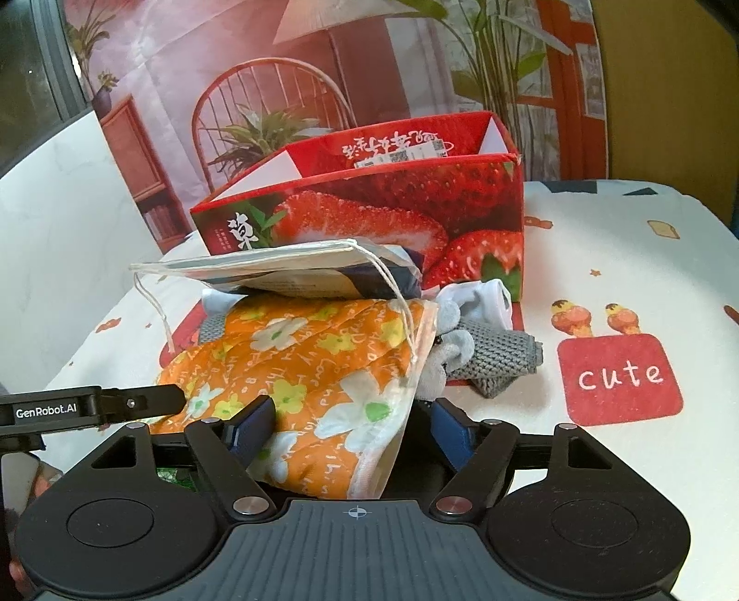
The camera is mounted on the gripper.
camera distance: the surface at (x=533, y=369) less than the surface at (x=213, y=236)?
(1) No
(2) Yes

2

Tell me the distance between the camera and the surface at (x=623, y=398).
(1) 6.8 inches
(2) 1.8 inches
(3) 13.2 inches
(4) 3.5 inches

1

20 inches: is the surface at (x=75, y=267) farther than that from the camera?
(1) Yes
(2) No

1

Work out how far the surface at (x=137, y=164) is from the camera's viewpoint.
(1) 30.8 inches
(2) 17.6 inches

1

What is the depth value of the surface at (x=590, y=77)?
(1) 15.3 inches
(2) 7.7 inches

1

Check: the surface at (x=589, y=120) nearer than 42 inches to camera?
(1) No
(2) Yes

2

